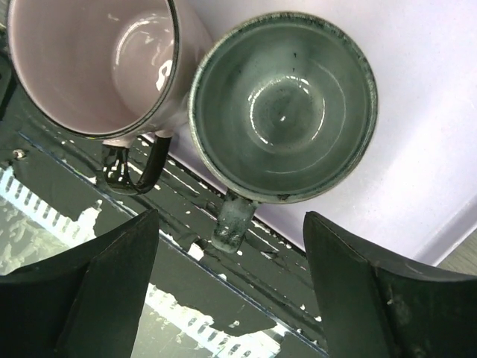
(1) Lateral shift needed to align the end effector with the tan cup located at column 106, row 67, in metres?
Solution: Left by 0.088 m
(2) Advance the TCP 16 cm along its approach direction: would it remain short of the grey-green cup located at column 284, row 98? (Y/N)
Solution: N
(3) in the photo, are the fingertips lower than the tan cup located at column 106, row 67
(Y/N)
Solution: Y
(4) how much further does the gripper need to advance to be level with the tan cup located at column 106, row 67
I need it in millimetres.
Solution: 111 mm
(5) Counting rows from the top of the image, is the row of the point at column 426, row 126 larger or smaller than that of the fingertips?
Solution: Smaller
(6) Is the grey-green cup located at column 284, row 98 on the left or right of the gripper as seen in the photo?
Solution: Right
